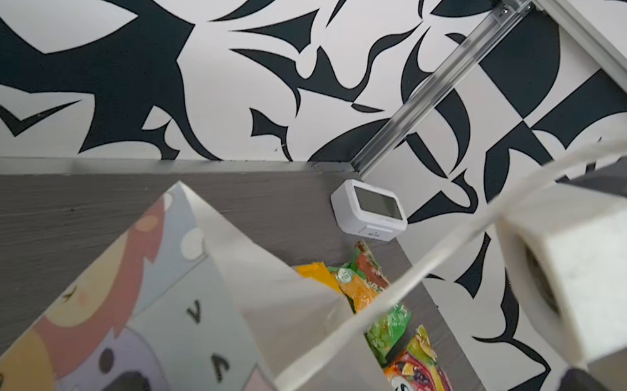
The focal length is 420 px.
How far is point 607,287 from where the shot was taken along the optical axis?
0.270 ft

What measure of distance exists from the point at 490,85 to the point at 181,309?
73.6 centimetres

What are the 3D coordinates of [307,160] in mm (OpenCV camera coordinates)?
(-6, -64, 784)

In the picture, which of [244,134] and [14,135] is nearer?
[14,135]

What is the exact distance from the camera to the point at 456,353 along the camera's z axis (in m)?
0.696

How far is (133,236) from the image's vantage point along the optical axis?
4.93 inches

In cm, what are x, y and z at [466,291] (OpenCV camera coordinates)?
(28.7, 16.2, 77.1)

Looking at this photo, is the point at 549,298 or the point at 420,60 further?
the point at 420,60

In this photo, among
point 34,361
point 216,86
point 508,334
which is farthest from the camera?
point 508,334

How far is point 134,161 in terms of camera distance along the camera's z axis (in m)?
0.538

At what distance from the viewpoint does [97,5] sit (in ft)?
1.220

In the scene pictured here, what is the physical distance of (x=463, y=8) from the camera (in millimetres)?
639

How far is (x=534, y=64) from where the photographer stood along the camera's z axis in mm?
669

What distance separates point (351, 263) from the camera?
0.633m

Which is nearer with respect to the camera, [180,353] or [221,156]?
[180,353]

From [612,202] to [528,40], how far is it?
71.2 centimetres

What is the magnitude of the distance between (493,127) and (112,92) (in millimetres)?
597

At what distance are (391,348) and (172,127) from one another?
1.333ft

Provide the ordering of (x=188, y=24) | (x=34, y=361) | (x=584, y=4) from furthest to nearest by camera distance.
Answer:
(x=584, y=4) → (x=188, y=24) → (x=34, y=361)

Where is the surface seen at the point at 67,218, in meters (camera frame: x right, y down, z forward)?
(-0.234, 0.018, 0.431)

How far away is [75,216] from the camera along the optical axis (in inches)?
17.20

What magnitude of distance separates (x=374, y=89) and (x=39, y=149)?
478mm

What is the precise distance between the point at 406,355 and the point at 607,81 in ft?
1.608
